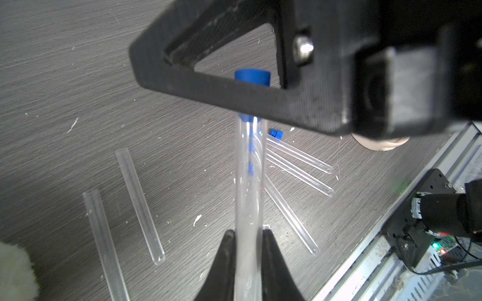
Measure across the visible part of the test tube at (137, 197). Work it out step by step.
Actual size ≈ 15.5 cm
Edge pixels: (120, 148), (160, 263)
Size in the image = √((160 - 120)² + (263 - 148)²) = 122 px
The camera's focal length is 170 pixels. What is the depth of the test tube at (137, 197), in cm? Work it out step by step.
Distance from the camera = focal length · actual size / size in the image = 170 · 15.5 / 122 = 21.6 cm
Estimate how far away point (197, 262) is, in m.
0.223
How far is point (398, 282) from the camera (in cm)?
27.3
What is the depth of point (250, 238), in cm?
8.5
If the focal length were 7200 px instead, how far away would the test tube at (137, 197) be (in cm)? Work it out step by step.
Distance from the camera = focal length · actual size / size in the image = 7200 · 15.5 / 122 = 914.8 cm
